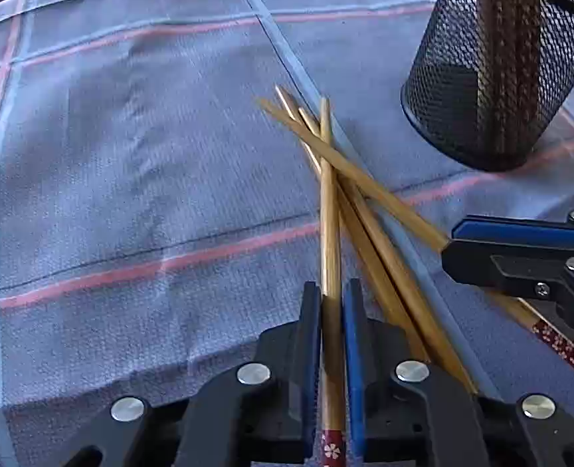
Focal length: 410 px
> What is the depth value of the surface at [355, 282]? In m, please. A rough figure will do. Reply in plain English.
The surface at [355, 282] lies at roughly 0.12 metres from the camera.
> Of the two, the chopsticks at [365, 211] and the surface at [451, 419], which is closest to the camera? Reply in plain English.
Of the chopsticks at [365, 211] and the surface at [451, 419], the lower depth value goes to the surface at [451, 419].
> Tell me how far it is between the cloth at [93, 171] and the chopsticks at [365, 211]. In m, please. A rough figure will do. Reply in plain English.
The distance separating the cloth at [93, 171] and the chopsticks at [365, 211] is roughly 0.11 metres.
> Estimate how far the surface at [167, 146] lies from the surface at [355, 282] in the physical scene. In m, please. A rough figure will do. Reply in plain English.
Measured point to point, the surface at [355, 282] and the surface at [167, 146] are 0.10 metres apart.
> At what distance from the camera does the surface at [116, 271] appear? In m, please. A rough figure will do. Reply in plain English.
In camera coordinates, the surface at [116, 271] has a depth of 0.14 metres.
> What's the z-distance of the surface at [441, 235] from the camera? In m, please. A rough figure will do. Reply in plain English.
The z-distance from the camera to the surface at [441, 235] is 0.15 metres.
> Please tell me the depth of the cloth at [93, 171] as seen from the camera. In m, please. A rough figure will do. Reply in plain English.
Relative to the camera, the cloth at [93, 171] sits at a depth of 0.16 metres.
